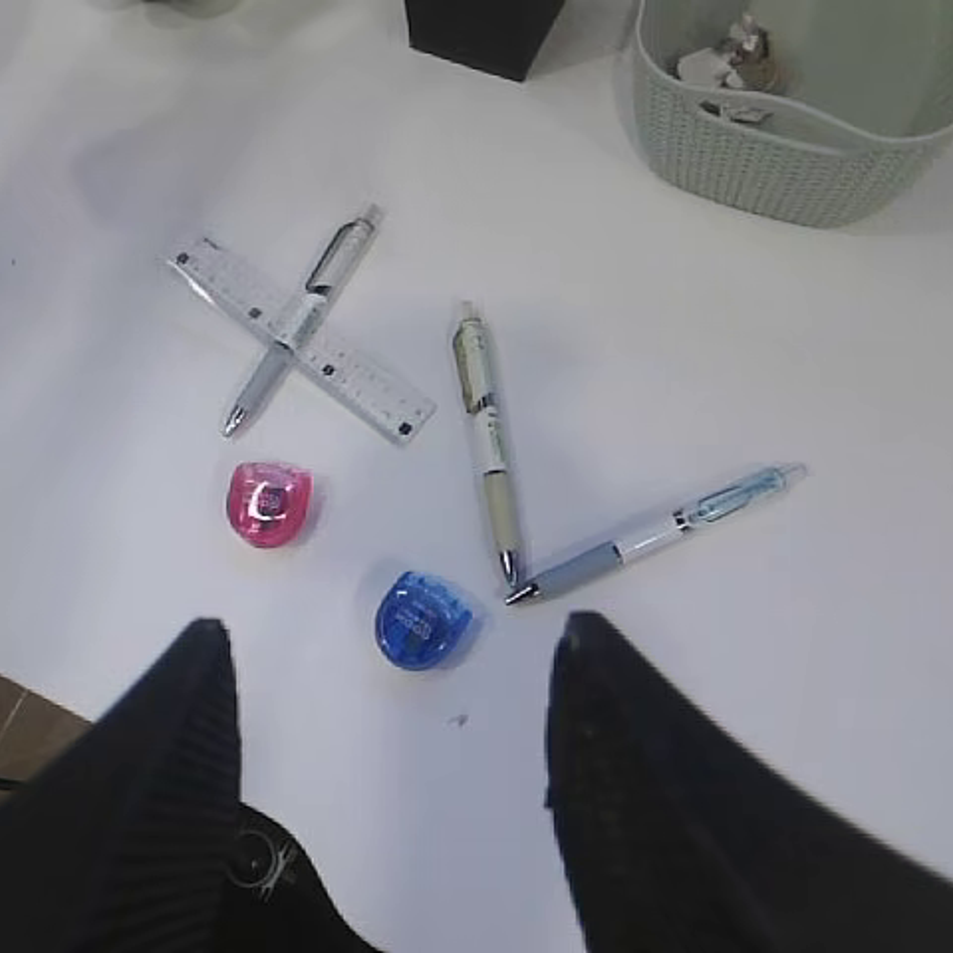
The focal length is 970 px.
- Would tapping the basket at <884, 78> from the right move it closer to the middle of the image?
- Yes.
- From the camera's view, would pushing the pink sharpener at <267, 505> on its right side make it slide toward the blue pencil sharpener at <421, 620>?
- No.
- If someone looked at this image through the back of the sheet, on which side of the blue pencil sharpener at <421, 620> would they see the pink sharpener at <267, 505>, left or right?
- Right.
